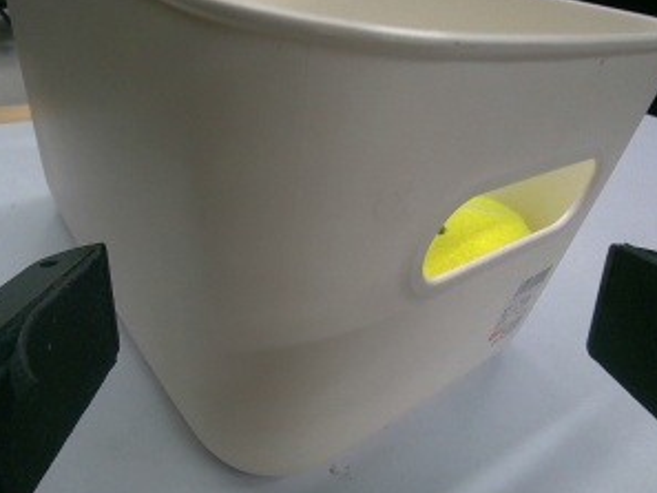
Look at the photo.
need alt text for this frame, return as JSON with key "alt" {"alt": "Wrist camera view of a cream plastic bin with a handle slot, a yellow ball visible inside, and dark gripper fingers at both sides"}
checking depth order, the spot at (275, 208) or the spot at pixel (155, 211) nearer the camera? The spot at (275, 208).
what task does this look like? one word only Picking
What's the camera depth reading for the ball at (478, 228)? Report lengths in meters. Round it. 0.20 meters.
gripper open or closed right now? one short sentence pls The gripper is open.
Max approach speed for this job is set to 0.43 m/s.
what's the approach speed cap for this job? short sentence The approach speed is capped at 0.43 m/s.
